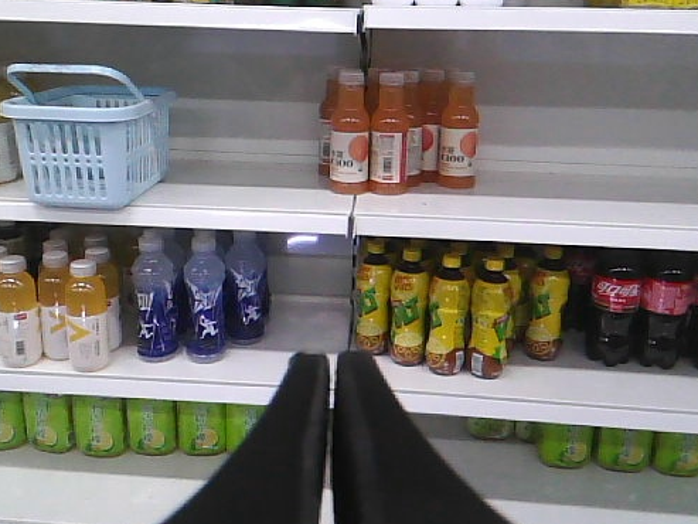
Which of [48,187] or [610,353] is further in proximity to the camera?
[610,353]

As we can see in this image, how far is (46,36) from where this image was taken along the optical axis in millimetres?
1314

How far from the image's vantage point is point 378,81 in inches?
45.11

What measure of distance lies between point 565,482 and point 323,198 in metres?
0.707

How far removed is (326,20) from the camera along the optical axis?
36.93 inches

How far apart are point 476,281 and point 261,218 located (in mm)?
365

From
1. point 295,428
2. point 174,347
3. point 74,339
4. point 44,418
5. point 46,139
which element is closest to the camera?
point 295,428

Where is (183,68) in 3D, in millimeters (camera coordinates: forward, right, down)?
(1321, -317, -369)

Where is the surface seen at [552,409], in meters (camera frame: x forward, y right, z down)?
(1.119, 0.317, 0.230)

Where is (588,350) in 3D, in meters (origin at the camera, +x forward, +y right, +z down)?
(1.253, 0.417, 0.154)

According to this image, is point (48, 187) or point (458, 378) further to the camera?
point (458, 378)

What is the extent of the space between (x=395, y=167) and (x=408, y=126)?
7.3 cm

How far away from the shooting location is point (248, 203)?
3.556 feet

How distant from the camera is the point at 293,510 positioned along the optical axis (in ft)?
0.237

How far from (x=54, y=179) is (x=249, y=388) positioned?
44.2 cm

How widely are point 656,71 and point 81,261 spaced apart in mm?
1052

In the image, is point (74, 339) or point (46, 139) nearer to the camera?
point (46, 139)

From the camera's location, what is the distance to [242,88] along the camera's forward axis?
4.352 feet

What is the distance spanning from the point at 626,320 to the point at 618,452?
29.8cm

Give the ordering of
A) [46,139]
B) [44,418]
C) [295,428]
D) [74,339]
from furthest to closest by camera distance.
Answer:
1. [44,418]
2. [74,339]
3. [46,139]
4. [295,428]

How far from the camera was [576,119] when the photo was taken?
130.7cm

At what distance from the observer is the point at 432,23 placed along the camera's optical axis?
0.932 m

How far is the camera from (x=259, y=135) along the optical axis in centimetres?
135.2
